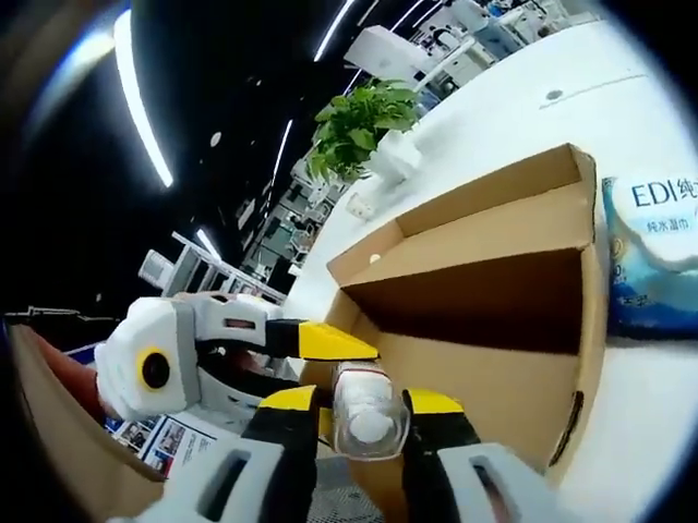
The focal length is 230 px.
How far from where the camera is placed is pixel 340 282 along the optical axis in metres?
0.318

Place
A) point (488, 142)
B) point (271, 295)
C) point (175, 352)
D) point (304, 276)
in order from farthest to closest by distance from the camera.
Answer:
point (271, 295) → point (304, 276) → point (488, 142) → point (175, 352)

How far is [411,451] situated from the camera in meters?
0.065

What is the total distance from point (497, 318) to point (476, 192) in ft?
0.521

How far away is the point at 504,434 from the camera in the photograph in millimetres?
116

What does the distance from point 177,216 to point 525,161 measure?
382.1cm

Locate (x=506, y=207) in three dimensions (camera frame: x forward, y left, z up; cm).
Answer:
(19.2, -15.1, 7.6)

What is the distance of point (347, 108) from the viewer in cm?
46.2

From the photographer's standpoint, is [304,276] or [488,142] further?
[304,276]

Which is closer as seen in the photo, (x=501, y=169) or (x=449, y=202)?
(x=501, y=169)

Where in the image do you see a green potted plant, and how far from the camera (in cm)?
(360, 119), 47.3 cm

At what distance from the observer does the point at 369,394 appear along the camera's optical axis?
9.0 centimetres

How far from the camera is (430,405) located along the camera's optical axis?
3.37 inches

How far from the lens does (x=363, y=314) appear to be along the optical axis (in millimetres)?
327

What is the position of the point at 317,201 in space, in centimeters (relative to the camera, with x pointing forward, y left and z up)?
(536.2, 102.1, 198.1)

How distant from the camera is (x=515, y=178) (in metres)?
0.186

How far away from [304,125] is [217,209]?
316.6 centimetres

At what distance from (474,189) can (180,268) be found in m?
2.306
